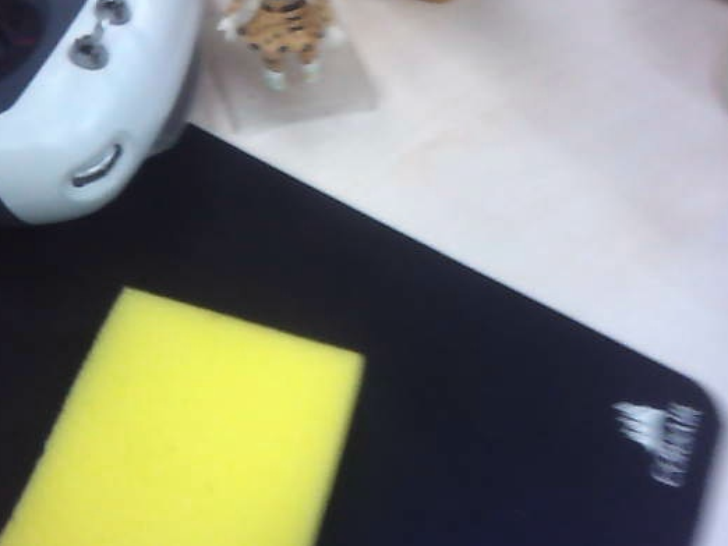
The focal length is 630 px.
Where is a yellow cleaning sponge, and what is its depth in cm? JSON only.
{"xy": [158, 536], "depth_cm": 14.0}
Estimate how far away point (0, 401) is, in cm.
18.5
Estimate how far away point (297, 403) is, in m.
0.158
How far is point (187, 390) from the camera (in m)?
0.157
